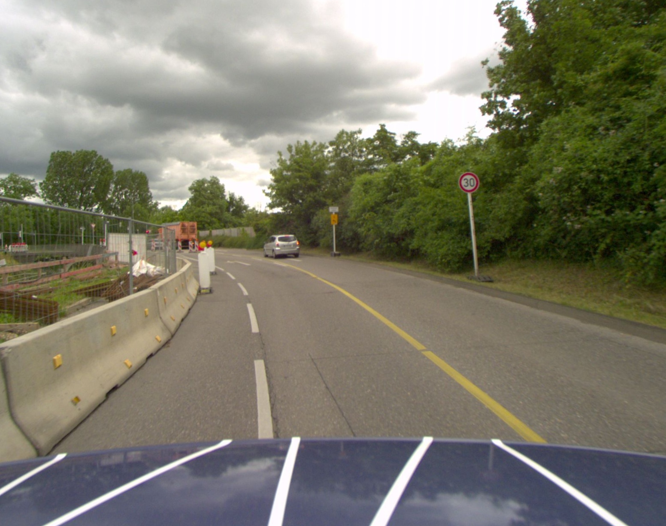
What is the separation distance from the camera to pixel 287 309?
30.2ft

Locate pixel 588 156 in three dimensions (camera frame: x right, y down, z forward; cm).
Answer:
(506, -214, 826)

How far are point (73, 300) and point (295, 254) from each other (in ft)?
51.3

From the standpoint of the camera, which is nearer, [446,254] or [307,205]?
[446,254]

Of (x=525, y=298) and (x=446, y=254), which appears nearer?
(x=525, y=298)

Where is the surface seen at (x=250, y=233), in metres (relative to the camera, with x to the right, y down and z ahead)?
(-10.28, -3.67, 46.72)

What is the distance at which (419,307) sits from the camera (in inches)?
352

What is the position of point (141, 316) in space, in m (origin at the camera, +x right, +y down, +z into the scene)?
(-2.80, 0.77, 5.48)

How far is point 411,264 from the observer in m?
17.6

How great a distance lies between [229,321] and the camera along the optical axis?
8.01 m

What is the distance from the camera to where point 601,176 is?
312 inches

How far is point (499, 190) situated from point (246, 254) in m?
25.5

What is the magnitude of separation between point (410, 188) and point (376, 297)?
9.58 meters

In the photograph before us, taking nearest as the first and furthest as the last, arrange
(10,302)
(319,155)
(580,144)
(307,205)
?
(10,302)
(580,144)
(307,205)
(319,155)

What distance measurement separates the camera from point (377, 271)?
54.6ft

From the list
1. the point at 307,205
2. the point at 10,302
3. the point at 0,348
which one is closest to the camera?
the point at 0,348

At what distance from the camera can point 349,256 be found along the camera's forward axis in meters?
25.2

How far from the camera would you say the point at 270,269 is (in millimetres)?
19556

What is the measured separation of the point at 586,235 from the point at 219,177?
75710mm

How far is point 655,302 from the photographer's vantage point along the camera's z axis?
773 centimetres

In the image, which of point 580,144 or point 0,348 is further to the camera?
point 580,144

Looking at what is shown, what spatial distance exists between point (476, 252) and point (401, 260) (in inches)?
209

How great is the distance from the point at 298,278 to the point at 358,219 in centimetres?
636
